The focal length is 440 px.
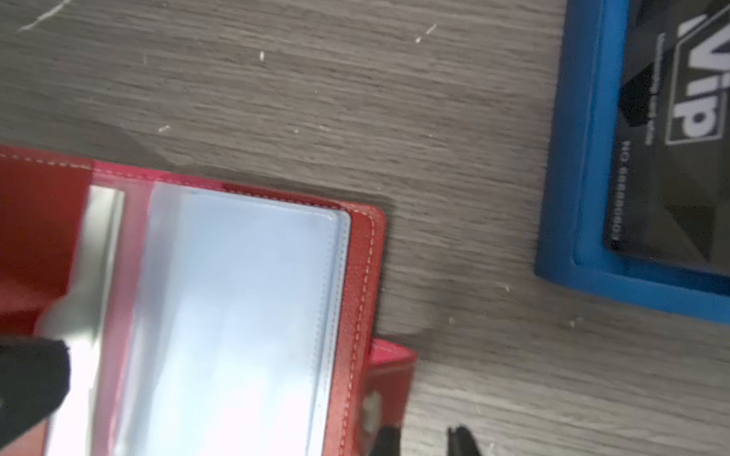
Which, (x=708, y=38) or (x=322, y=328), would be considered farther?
(x=322, y=328)

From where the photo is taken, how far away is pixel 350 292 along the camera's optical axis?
0.452 feet

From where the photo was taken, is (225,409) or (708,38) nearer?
(708,38)

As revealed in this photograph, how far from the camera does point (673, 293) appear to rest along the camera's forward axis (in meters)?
0.097

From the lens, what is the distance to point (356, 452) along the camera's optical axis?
0.141m

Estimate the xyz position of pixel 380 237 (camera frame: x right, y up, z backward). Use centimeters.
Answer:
(0.6, -0.2, -14.3)

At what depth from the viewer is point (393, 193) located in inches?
5.81

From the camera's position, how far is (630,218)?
0.368ft

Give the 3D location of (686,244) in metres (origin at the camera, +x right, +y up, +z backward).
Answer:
(0.078, -0.004, -0.096)

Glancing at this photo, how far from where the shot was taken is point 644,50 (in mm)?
112

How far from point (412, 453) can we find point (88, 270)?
0.368 feet

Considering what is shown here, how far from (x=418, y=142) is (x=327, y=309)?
58mm

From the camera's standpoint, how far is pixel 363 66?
149 mm

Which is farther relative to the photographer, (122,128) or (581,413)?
(122,128)

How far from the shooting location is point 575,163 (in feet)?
0.398

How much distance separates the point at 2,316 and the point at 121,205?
0.039m

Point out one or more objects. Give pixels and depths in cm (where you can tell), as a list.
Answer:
- blue rack (576, 156): 12.2 cm
- clear pockets (235, 344)

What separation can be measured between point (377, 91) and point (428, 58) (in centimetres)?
2.0
